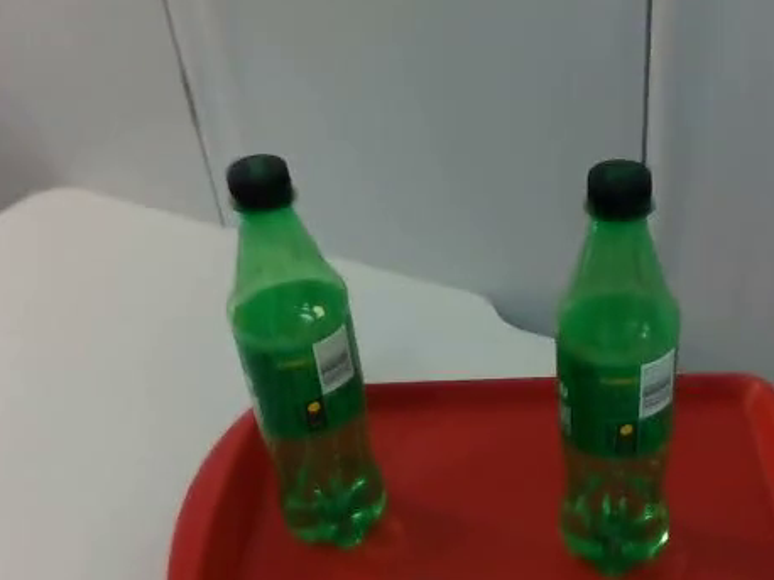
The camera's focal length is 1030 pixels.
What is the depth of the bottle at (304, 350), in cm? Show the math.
Actual span ≈ 5.8 cm
Edge pixels: (242, 362), (354, 341)
Span in the image = √((354 - 242)² + (362 - 341)²) = 114 px
Depth = focal length · actual span / span in the image = 1030 · 5.8 / 114 = 52.4 cm
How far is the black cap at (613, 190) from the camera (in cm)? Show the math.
Actual span ≈ 2.8 cm
Edge pixels: (588, 190), (651, 190)
Span in the image = 651 - 588 = 63 px
Depth = focal length · actual span / span in the image = 1030 · 2.8 / 63 = 45.8 cm
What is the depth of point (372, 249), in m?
0.849
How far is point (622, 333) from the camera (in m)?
0.488
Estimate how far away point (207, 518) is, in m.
0.607
